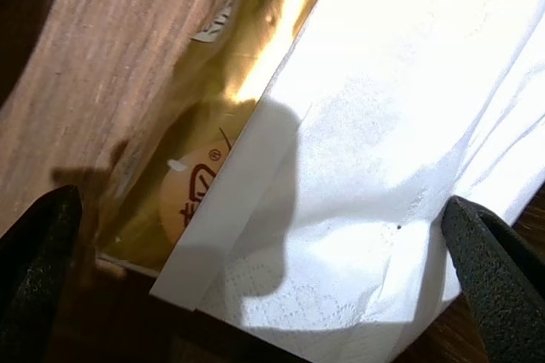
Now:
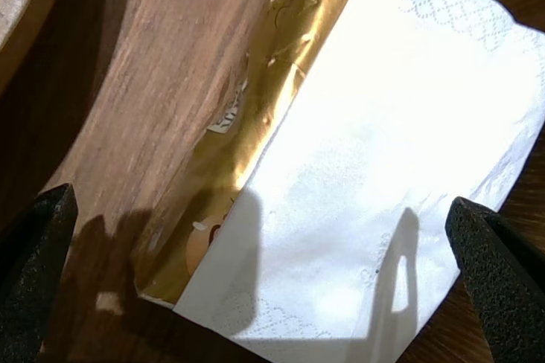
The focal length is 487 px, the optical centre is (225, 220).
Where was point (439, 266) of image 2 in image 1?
hidden
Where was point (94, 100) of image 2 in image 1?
[48, 10]
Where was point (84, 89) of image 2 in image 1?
out of view
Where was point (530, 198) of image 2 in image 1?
out of view
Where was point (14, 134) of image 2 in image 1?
out of view
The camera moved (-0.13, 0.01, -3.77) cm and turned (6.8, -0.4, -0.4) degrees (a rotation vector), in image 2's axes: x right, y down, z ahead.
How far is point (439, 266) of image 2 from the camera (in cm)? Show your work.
Match in image 1: hidden, so can't triangulate
Depth: about 15.4 cm
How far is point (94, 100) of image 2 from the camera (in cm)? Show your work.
Match in image 1: (48, 10)
Lens distortion: small
Without the rotation = (48, 10) rotated by (-6.8, 0.4, 0.4) degrees = (60, 75)
Shift in x = 60 - 94 = -34 px
Pixels from centre = 60 - 225 = -165 px
Depth = (focal length * move right - pixels from centre * move ahead) / shift = (487 * (-0.13) - (-165) * (-3.77)) / (-34) = (-63.31 - 622.05) / (-34) = -685.36 / (-34) = 20.2 cm
